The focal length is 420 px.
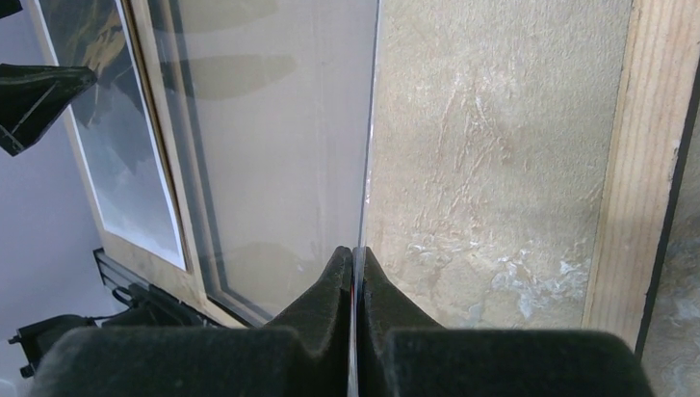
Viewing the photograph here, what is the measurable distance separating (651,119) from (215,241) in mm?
340

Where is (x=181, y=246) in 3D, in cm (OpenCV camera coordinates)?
(-17.5, 5.0, 43.6)

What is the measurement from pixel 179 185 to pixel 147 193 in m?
0.09

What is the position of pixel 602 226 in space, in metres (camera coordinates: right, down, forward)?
(0.087, 0.010, 0.141)

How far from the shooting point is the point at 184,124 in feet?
1.18

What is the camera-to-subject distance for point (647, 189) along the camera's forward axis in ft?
0.42

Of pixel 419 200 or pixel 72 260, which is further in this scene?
pixel 72 260

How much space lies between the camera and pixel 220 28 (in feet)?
0.93

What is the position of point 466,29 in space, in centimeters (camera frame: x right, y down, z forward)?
(4.5, -6.5, 16.2)

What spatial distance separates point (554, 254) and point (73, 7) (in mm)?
558

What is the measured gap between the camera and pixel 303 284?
0.29m

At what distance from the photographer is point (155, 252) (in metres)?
0.51

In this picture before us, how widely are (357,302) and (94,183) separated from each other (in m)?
0.66

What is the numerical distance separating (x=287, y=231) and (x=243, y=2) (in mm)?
147

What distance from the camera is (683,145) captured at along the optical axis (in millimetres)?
121

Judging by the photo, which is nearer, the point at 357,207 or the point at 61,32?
the point at 357,207

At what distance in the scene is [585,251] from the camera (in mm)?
151

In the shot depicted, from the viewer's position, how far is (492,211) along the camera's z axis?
0.571ft

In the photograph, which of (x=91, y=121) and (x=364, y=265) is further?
(x=91, y=121)

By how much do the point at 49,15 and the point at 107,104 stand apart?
0.19m

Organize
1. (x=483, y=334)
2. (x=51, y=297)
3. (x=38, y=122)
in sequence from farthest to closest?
(x=51, y=297) → (x=38, y=122) → (x=483, y=334)

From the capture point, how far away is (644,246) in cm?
13.3

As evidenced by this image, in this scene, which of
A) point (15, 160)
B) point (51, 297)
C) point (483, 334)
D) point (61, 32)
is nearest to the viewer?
point (483, 334)
